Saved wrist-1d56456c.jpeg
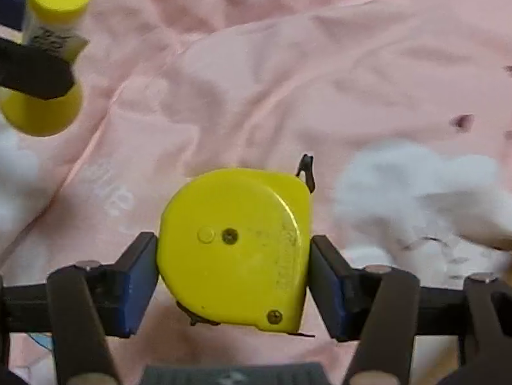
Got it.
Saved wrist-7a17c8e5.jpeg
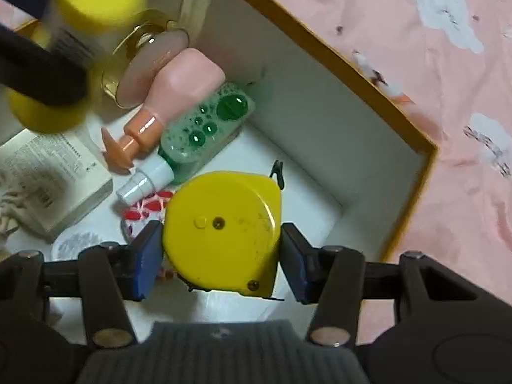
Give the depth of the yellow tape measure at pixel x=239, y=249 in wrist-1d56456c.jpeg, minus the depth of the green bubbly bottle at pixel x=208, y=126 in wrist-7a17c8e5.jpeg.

-12.4 cm

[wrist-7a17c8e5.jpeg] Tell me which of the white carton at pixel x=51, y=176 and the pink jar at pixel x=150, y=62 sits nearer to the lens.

the white carton

